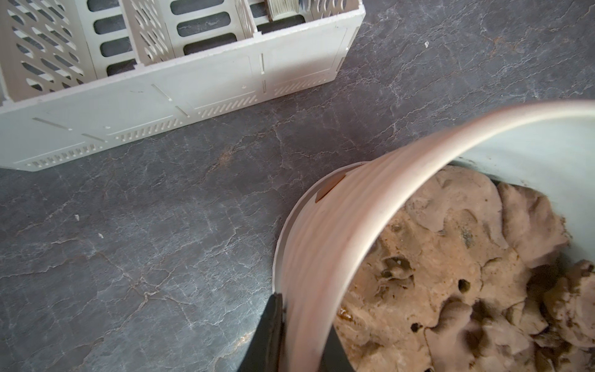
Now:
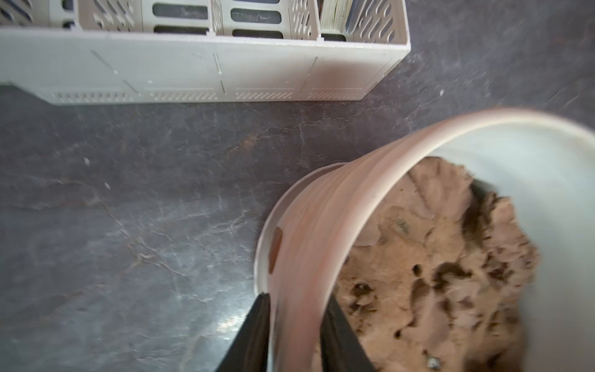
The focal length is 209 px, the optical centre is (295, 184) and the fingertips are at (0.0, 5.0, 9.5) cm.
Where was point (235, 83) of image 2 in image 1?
[192, 104]
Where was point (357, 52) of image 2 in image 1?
[304, 35]
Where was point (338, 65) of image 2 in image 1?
[290, 54]
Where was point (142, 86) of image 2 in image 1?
[103, 133]
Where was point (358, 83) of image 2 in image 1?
[322, 65]
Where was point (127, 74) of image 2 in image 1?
[82, 127]
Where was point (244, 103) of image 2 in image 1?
[212, 119]
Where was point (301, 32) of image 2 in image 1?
[247, 28]
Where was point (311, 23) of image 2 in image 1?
[248, 18]
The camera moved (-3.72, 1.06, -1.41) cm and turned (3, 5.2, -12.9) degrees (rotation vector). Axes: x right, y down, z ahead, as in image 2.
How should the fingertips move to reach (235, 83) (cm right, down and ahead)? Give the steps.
Same point in image 1: (192, 104)
Lens distortion: small
Corrected for the turn = (192, 104) rotated by (-3, -5.2, 12.9) degrees = (190, 89)
Parallax in x = 190 - 235 = -45 px
Pixels from centre = 190 - 295 = -105 px
Depth = (focal length * move right - pixels from centre * move ahead) / parallax = (209 * (-3.72) - (-105) * (-1.41)) / (-45) = (-777.48 - 148.05) / (-45) = -925.53 / (-45) = 20.6 cm
Right of the camera ~ -5.9 cm
Down from the camera ~ -9.4 cm
Offset = (right, down, depth) - fingertips = (-5.9, -9.4, 20.6) - (0.0, 5.0, 9.5) = (-5.9, -14.4, 11.1) cm
Between the fingers? no
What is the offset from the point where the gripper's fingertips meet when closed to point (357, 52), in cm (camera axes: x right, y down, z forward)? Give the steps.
Same point in image 1: (304, 35)
Lens distortion: small
Corrected for the turn = (304, 35) rotated by (-3, -5.2, 12.9) degrees = (316, 55)
Parallax in x = 316 - 357 = -41 px
Pixels from centre = 316 - 295 = 21 px
Depth = (focal length * move right - pixels from centre * move ahead) / parallax = (209 * (-3.72) - 21 * (-1.41)) / (-41) = (-777.48 - (-29.61)) / (-41) = -747.87 / (-41) = 18.2 cm
Right of the camera ~ 5.5 cm
Down from the camera ~ -10.8 cm
Offset = (right, down, depth) - fingertips = (5.5, -10.8, 18.2) - (0.0, 5.0, 9.5) = (5.5, -15.8, 8.7) cm
Between the fingers? no
